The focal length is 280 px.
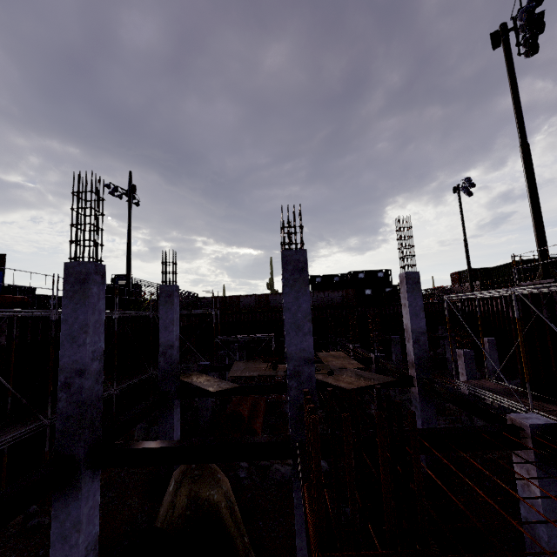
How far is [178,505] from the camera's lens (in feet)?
23.1

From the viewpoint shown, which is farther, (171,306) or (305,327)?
(171,306)

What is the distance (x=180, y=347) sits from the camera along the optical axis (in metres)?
27.7

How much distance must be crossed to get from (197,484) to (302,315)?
5401mm

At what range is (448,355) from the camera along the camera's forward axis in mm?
25609

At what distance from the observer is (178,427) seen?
1111 cm

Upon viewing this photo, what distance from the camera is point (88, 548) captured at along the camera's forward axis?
589 cm

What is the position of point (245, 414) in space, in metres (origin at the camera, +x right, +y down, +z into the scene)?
(-1.81, 7.56, 15.46)

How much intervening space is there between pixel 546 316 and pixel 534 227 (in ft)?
11.8

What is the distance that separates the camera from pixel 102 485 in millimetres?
10617

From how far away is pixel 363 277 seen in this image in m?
41.1

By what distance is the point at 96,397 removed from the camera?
20.9 ft

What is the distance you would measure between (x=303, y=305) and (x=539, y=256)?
10.9 meters

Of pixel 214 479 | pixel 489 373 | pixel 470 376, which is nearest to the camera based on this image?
pixel 214 479

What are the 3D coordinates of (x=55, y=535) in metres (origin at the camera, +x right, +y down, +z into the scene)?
(-4.56, 5.26, 5.69)

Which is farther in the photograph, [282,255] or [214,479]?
[214,479]

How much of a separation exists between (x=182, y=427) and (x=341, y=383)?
10.0 m

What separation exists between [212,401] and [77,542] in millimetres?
17571

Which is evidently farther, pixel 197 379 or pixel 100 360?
pixel 197 379

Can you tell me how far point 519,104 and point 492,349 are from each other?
53.7 ft

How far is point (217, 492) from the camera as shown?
283 inches

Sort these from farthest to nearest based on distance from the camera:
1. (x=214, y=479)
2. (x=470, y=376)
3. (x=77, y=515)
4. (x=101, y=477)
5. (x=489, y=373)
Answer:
(x=489, y=373)
(x=470, y=376)
(x=101, y=477)
(x=214, y=479)
(x=77, y=515)

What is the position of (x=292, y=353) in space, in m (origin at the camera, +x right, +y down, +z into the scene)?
(0.31, 1.65, 6.09)
